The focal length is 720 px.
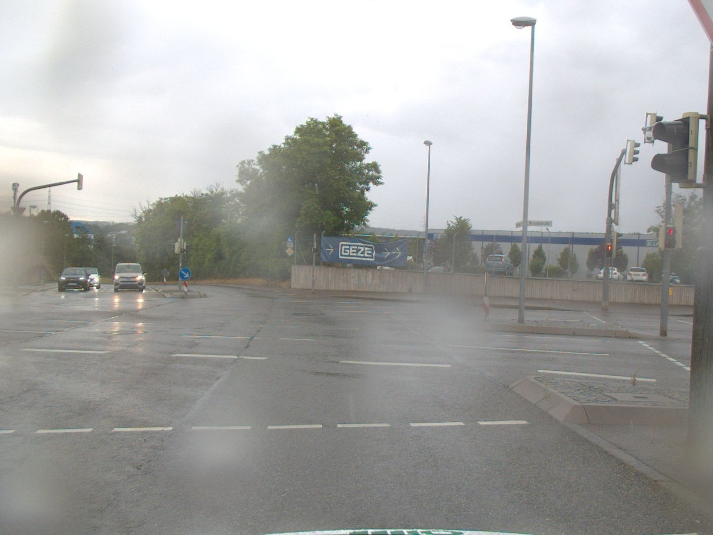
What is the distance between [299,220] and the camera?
158ft

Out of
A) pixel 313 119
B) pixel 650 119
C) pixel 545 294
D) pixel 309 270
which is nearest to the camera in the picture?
pixel 650 119

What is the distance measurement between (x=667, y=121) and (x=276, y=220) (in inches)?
1832

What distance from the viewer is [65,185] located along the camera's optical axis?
136 ft

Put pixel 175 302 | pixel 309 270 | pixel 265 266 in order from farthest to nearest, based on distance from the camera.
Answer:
pixel 265 266
pixel 309 270
pixel 175 302

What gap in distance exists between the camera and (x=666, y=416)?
737 cm

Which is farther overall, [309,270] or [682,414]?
[309,270]

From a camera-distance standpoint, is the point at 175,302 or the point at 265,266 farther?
the point at 265,266

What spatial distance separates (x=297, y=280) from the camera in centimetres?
4669

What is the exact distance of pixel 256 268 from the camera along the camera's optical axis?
62205 millimetres

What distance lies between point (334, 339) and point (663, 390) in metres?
7.89

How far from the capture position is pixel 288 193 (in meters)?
53.0

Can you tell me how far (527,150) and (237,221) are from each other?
55.1 metres

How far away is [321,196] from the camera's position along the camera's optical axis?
1927 inches

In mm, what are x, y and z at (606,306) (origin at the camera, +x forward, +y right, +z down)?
(31286, 10940, 1636)

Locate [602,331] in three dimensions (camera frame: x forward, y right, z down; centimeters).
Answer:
(1806, 620, 154)

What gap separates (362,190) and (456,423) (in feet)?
147

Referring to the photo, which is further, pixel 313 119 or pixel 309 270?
pixel 313 119

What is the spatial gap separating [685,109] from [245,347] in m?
9.31

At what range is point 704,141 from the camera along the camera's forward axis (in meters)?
6.57

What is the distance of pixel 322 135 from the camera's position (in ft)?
160

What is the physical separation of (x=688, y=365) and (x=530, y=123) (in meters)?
9.30

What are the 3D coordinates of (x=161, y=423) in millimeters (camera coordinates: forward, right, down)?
(6974, -1879, 1428)
